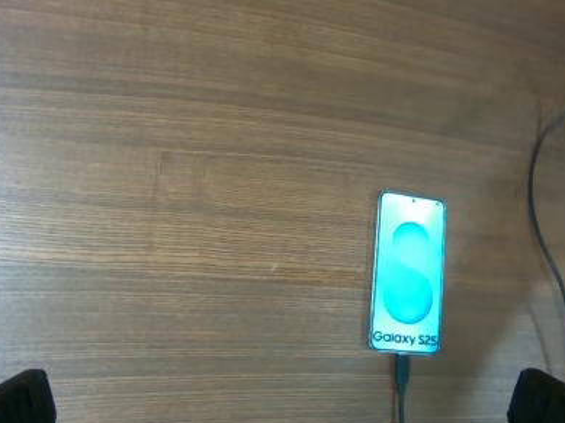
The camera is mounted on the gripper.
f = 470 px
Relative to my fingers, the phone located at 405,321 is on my right.
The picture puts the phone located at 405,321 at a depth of forty-three centimetres.
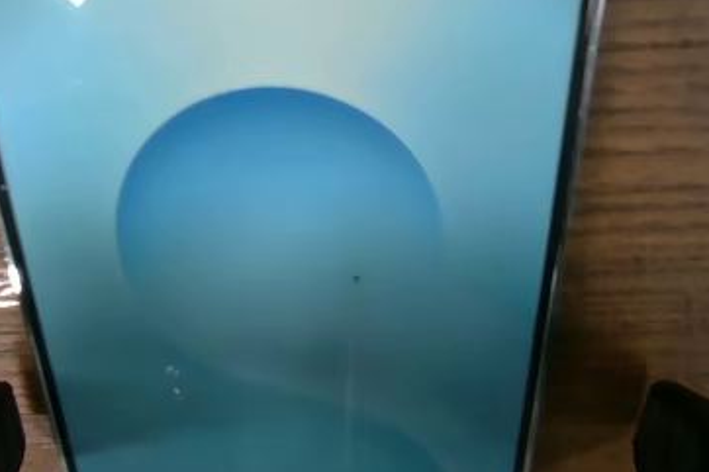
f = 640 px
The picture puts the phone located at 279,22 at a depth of seven centimetres.
